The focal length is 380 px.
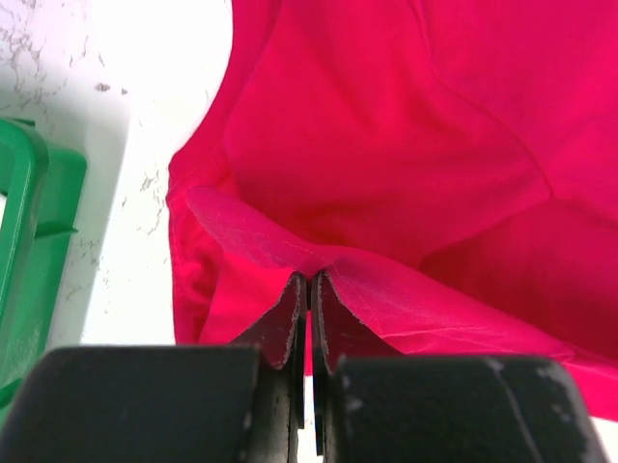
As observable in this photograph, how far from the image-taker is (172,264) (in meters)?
0.260

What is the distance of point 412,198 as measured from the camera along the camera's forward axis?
0.807ft

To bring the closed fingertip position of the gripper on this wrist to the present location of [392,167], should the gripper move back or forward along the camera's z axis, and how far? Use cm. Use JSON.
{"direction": "forward", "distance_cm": 9.4}

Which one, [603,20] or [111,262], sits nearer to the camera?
[603,20]

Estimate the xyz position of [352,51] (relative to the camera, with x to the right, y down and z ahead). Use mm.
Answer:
(23, -108, 224)

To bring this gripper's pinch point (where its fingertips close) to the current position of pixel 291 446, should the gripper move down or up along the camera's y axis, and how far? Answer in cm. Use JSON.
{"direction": "down", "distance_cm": 2.2}

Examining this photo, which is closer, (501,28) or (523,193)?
(501,28)

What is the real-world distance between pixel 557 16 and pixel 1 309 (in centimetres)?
34.9

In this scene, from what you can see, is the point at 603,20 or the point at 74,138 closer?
the point at 603,20

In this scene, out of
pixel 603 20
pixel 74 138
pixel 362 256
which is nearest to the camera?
pixel 362 256

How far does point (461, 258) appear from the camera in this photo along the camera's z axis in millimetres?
253

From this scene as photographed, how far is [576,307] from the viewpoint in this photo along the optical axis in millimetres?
246

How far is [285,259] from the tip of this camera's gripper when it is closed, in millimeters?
24

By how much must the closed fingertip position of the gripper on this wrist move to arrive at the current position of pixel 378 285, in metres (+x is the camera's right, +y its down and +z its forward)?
(0.030, 0.005, 0.023)

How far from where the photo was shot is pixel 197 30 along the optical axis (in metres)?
0.234

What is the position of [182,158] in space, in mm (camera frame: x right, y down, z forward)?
(-87, -49, 247)

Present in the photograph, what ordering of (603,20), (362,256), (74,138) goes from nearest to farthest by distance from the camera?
(362,256)
(603,20)
(74,138)

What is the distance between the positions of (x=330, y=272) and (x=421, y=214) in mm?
107

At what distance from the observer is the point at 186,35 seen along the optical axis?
0.235 metres

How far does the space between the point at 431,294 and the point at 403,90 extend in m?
0.124

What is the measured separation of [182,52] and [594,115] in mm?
252

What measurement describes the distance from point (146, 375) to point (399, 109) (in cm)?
22.7

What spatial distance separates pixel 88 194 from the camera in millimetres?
262

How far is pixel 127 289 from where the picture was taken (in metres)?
0.273

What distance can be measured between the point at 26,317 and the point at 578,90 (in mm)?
372

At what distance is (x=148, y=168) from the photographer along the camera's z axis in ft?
0.833

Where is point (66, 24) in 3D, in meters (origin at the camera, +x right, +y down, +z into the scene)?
(-0.161, -0.135, 0.242)
